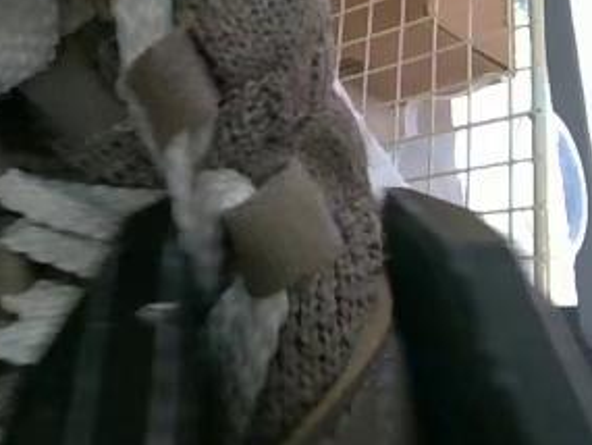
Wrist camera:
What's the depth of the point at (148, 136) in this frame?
3.2 inches
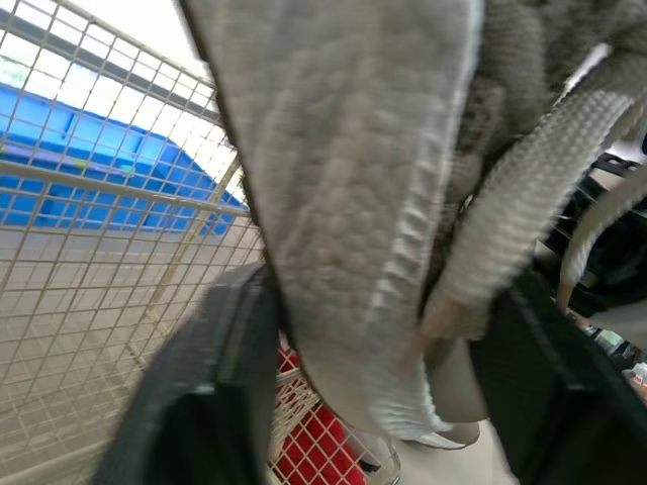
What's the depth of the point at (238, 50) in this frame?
2.6 inches
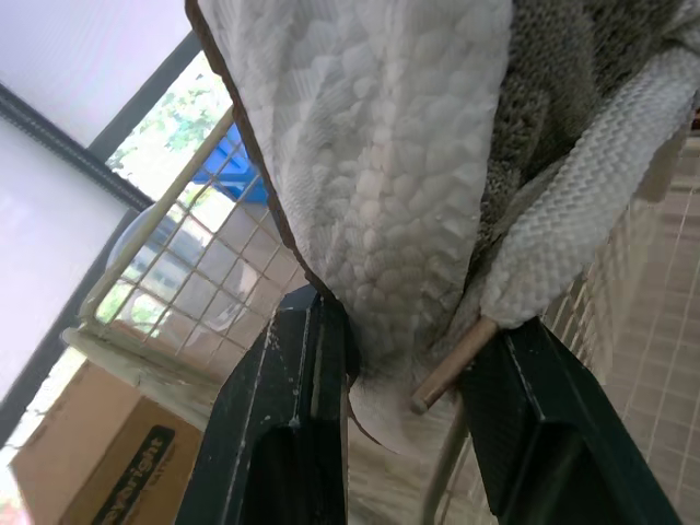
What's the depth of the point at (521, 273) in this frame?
2.5 inches
